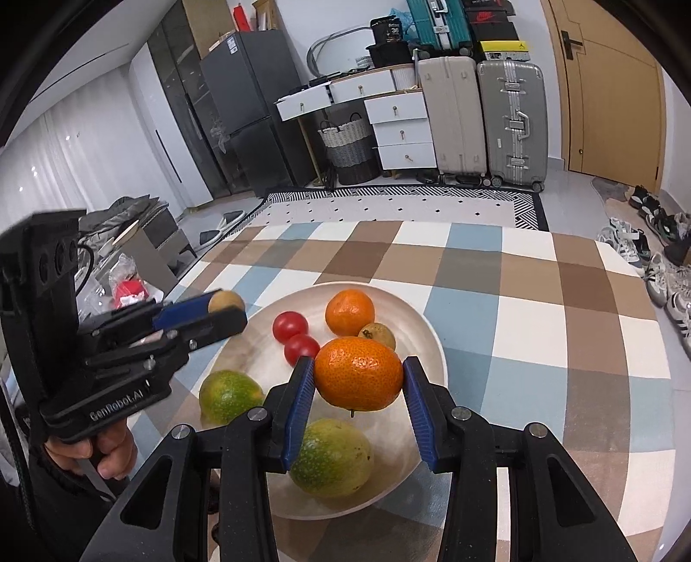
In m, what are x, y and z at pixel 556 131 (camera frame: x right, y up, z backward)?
(1.493, 1.260, -1.261)

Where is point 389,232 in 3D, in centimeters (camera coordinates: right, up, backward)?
(4.2, 8.7, -34.0)

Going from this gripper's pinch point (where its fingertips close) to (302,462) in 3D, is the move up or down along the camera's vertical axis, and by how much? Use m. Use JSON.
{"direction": "down", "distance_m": 0.051}

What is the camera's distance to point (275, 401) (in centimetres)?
8.0

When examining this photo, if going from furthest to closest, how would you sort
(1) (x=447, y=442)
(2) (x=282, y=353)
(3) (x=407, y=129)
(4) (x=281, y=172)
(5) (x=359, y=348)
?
(4) (x=281, y=172)
(3) (x=407, y=129)
(2) (x=282, y=353)
(5) (x=359, y=348)
(1) (x=447, y=442)

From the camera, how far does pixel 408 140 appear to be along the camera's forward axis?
1.45 metres

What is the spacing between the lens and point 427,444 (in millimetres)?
69

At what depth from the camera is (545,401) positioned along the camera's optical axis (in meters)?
0.14

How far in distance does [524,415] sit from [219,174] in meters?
2.98

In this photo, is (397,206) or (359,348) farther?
(397,206)

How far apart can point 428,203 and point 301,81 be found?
1.57 meters

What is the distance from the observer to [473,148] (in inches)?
52.25

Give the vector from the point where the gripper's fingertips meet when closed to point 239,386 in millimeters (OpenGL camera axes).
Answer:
(-88, -28, -44)

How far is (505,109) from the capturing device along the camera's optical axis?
1.08 meters

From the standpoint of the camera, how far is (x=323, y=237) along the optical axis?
1.232 feet

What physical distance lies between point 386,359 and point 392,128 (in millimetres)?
1736

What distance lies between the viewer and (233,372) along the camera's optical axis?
0.18 m

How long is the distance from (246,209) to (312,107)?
1077 millimetres

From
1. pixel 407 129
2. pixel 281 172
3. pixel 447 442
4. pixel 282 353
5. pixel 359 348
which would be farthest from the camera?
pixel 281 172

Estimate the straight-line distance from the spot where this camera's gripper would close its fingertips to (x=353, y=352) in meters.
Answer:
0.03

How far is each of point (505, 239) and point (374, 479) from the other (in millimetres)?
277

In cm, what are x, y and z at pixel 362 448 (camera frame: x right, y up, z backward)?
(0.3, -8.1, -12.8)

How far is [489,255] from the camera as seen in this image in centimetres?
26.1

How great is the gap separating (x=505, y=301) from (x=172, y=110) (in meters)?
3.34

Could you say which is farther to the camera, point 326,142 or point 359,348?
point 326,142

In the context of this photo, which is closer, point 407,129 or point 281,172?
point 407,129

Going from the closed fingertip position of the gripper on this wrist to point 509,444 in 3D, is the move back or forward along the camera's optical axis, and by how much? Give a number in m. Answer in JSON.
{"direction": "back", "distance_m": 0.065}
